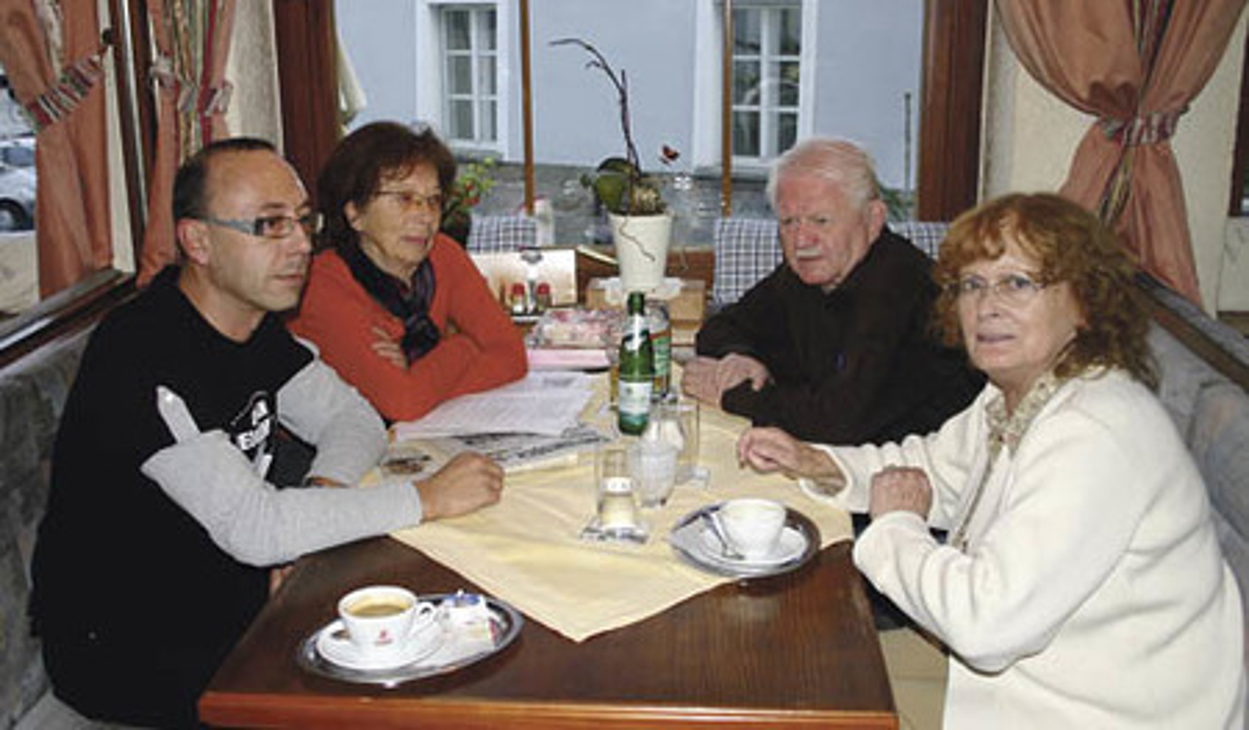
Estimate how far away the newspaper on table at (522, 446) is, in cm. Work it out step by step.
Edges: (439, 448), (602, 432)
Actual size across the line of sight ≈ 27.5 cm
Size in pixels = √((602 − 439)² + (448 − 432)²) = 164 px
Focal length ≈ 1170 px
Distance from the camera = focal length × actual size ÷ size in pixels = 1170 × 27.5 ÷ 164 = 196.2 cm
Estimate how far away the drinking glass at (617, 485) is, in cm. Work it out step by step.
Edges: (614, 444), (618, 539)
Actual size across the line of sight ≈ 13.3 cm
Size in pixels = √((618 − 614)² + (539 − 444)²) = 95 px
Distance from the camera = focal length × actual size ÷ size in pixels = 1170 × 13.3 ÷ 95 = 163.8 cm
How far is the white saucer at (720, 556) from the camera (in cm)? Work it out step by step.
Edges: (699, 549), (810, 545)
Actual size across the line of sight ≈ 14.6 cm
Size in pixels = √((810 − 699)² + (549 − 545)²) = 111 px
Distance from the camera = focal length × actual size ÷ size in pixels = 1170 × 14.6 ÷ 111 = 153.9 cm
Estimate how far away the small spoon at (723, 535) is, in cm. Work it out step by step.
Edges: (709, 509), (735, 559)
Actual size across the line of sight ≈ 7.4 cm
Size in pixels = √((735 − 709)² + (559 − 509)²) = 56 px
Distance from the camera = focal length × actual size ÷ size in pixels = 1170 × 7.4 ÷ 56 = 154.6 cm
